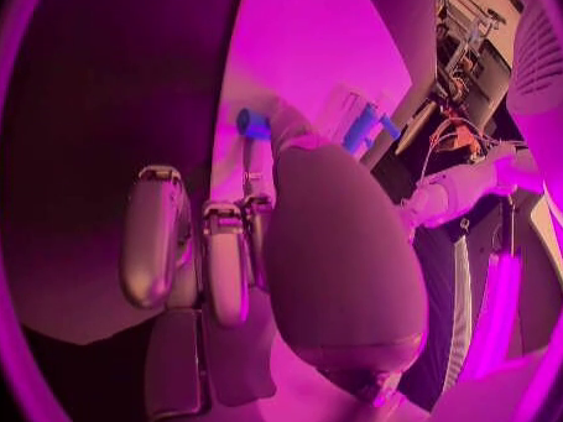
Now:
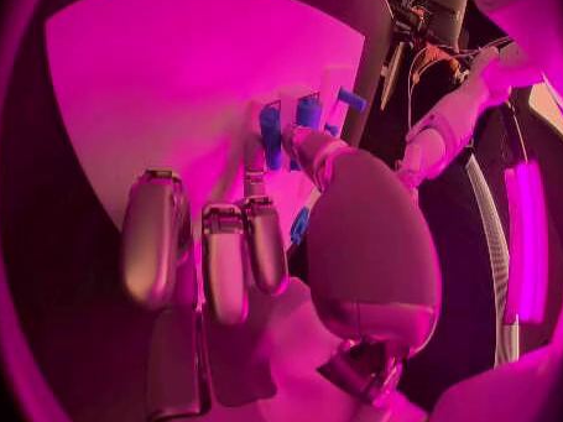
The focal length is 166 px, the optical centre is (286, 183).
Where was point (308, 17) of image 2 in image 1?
[388, 47]
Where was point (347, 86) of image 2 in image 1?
[388, 113]
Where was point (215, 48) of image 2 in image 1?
[342, 29]
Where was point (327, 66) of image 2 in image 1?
[383, 89]
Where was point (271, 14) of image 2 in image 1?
[373, 30]
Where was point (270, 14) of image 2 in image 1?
[373, 30]
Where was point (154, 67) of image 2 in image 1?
[312, 9]
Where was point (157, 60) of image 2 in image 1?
[316, 6]
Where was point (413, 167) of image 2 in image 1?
[417, 209]
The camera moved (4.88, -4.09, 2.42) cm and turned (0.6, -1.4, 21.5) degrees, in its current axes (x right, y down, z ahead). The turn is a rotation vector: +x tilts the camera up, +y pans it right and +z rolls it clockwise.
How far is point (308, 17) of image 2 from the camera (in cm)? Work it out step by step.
Same point in image 1: (388, 47)
Lens distortion: too large to triangulate
Depth by eye ≈ 12.5 cm
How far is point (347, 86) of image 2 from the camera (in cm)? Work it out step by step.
Same point in image 1: (388, 113)
Lens distortion: too large to triangulate
Depth by eye ≈ 26.8 cm
